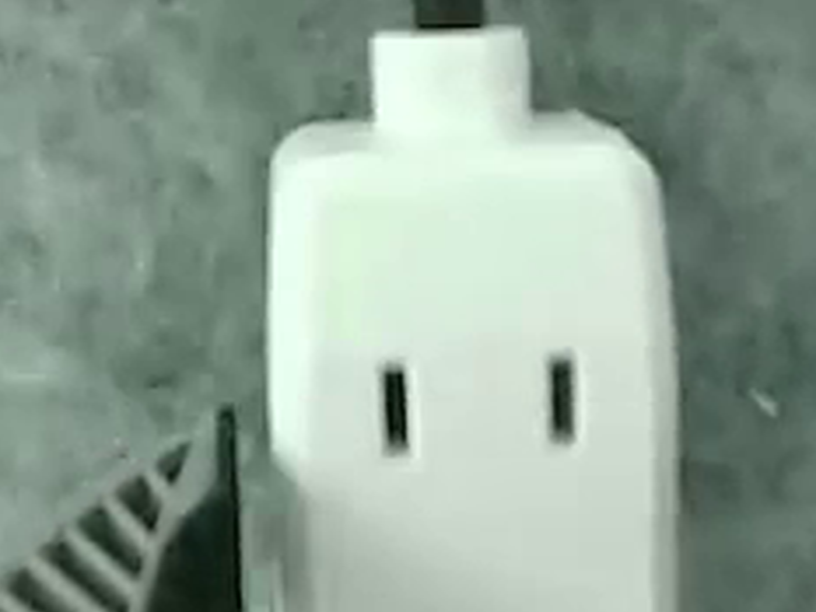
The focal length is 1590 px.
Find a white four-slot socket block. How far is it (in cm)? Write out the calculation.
Pixel: (464, 424)
Endpoints: (267, 420), (673, 406)
Span in the image = √((673 - 267)² + (420 - 406)²) = 406 px
True span ≈ 3.1 cm
Distance from the camera = focal length · true span / span in the image = 1590 · 3.1 / 406 = 12.1 cm
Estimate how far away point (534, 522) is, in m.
0.122
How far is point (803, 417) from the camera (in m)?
0.152
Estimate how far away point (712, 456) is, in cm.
15.3
